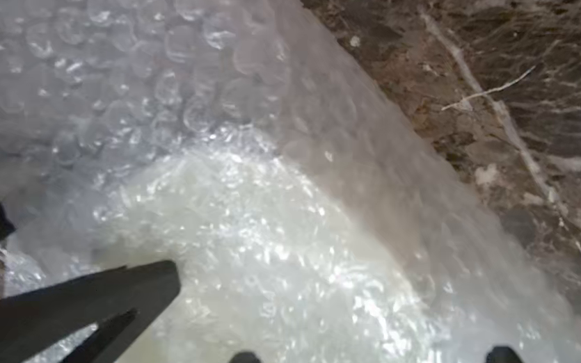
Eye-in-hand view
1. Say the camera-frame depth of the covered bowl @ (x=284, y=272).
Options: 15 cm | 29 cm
15 cm
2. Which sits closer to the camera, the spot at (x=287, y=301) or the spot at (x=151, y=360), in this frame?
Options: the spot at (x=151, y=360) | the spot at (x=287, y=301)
the spot at (x=287, y=301)
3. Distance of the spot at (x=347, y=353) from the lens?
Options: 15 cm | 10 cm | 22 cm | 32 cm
15 cm
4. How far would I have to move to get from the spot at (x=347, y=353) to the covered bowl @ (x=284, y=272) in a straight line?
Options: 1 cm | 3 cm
3 cm
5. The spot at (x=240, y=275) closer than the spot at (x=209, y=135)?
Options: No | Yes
No
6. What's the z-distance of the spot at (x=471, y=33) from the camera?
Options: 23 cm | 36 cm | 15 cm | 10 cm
15 cm
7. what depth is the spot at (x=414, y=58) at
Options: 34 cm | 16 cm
16 cm
